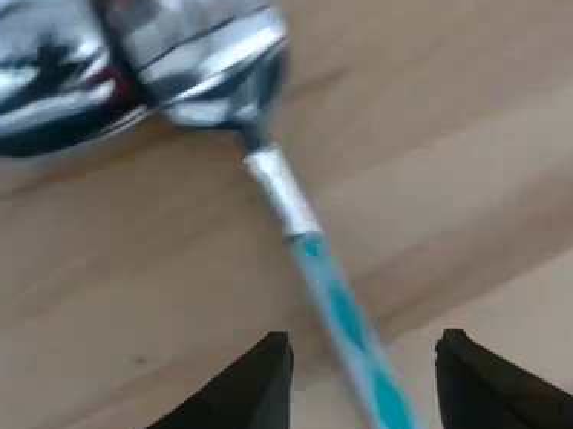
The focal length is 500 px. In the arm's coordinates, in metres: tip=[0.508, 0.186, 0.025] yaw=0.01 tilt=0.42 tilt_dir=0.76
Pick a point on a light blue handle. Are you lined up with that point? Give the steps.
Light blue handle: pixel (365, 370)
Where the gripper would land: (329, 333)
Error right in the image: about 0.010 m
Error up in the image: about -0.010 m
Image right, in the arm's axes = (cos(yaw), sin(yaw)) = (cos(0.01), sin(0.01)) = (1.000, 0.010)
Image up, in the arm's axes = (-sin(yaw), cos(yaw)) = (-0.010, 1.000)
Move = error right * image right + error up * image up = 0.010 * (1.000, 0.010) + (-0.010) * (-0.010, 1.000) = (0.010, -0.010) m
New position = tip + move = (0.508, 0.186) + (0.010, -0.010) = (0.518, 0.176) m
Length of the move = sqrt(0.010^2 + (-0.010)^2) = 0.014 m
Lined up (within 0.02 m)? 0.014 < 0.02, so yes
